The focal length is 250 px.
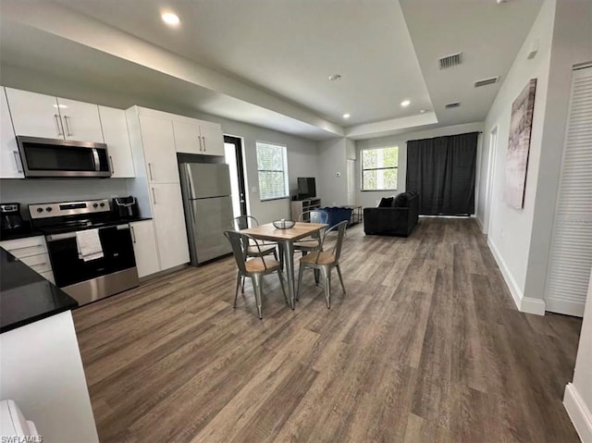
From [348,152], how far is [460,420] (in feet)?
23.5

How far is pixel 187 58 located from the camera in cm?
300

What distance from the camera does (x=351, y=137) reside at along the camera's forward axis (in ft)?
24.5

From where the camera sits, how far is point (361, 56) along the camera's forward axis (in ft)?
10.5

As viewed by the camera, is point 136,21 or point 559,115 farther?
point 136,21

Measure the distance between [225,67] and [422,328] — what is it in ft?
12.3

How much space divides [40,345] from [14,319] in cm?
14

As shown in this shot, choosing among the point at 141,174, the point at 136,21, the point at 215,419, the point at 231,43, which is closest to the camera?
the point at 215,419

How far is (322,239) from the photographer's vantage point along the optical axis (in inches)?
113

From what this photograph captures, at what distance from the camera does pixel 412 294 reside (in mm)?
2689

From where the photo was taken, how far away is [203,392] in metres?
1.55

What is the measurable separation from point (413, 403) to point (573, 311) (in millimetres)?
1878

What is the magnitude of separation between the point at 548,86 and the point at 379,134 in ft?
18.4

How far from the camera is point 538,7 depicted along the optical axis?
2109 millimetres

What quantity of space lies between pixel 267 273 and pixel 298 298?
0.53 m

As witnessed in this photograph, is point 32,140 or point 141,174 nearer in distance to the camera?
point 32,140

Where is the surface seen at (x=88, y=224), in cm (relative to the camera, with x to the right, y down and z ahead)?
(-242, 3, 287)

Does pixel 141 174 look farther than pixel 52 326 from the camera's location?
Yes

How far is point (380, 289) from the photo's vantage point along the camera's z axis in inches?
112

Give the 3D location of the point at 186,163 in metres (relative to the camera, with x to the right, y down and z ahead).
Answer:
(-1.65, -0.88, 3.70)

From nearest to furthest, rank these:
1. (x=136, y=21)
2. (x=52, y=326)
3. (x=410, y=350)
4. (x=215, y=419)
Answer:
1. (x=52, y=326)
2. (x=215, y=419)
3. (x=410, y=350)
4. (x=136, y=21)

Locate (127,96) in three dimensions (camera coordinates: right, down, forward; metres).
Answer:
(-2.34, -1.73, 3.42)

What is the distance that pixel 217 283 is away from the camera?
3.21 metres
